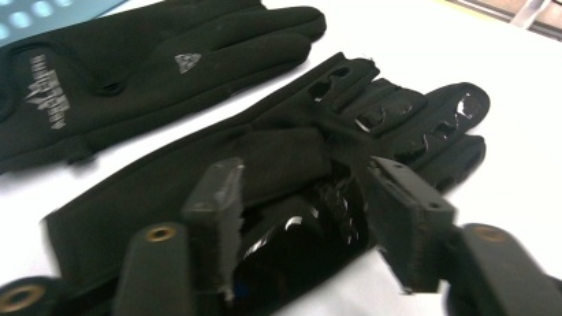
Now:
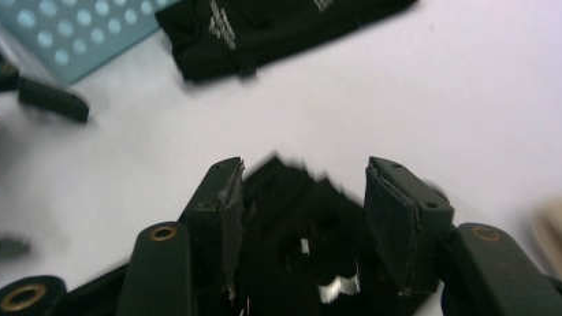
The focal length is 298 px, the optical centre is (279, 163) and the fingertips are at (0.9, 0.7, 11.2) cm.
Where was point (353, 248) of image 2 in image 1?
out of view
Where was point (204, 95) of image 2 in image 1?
[22, 188]
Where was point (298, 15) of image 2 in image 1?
[157, 78]
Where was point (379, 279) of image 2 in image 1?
out of view
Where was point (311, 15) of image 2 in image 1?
[172, 79]
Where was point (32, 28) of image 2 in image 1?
out of view
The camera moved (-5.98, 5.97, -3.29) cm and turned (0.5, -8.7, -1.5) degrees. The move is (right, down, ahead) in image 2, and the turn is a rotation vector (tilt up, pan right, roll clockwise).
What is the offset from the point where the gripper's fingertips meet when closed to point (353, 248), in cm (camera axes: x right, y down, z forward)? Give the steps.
In image 1: out of view, so can't triangulate
Estimated depth ~ 12.3 cm
Right of the camera = (x - centre x) * depth / focal length = (353 - 279) * 12.3 / 298 = 3.1 cm
Down from the camera = (y - centre y) * depth / focal length = (248 - 163) * 12.3 / 298 = 3.5 cm
Offset = (right, down, depth) - fingertips = (3.1, 3.5, 12.3) - (0.9, 0.7, 11.2) = (2.2, 2.8, 1.1) cm
If I closed now, would that point be between the fingertips? no
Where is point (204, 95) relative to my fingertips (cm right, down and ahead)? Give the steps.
In image 1: (22, 188)
Lens distortion: small
Corrected for the turn = (22, 188) rotated by (-0.5, 8.7, 1.5) degrees = (92, 182)
Disparity in x = 92 - 204 = -112 px
Pixels from centre = 92 - 279 = -187 px
Depth = (focal length * move right - pixels from centre * move ahead) / disparity = (298 * (-5.98) - (-187) * (-3.29)) / (-112) = (-1782.04 - 615.23) / (-112) = -2397.27 / (-112) = 21.4 cm
Right of the camera = (x - centre x) * depth / focal length = (204 - 279) * 21.4 / 298 = -5.4 cm
Down from the camera = (y - centre y) * depth / focal length = (95 - 163) * 21.4 / 298 = -4.9 cm
Offset = (right, down, depth) - fingertips = (-5.4, -4.9, 21.4) - (0.9, 0.7, 11.2) = (-6.3, -5.6, 10.2) cm
If I closed now, would that point be between the fingertips? no
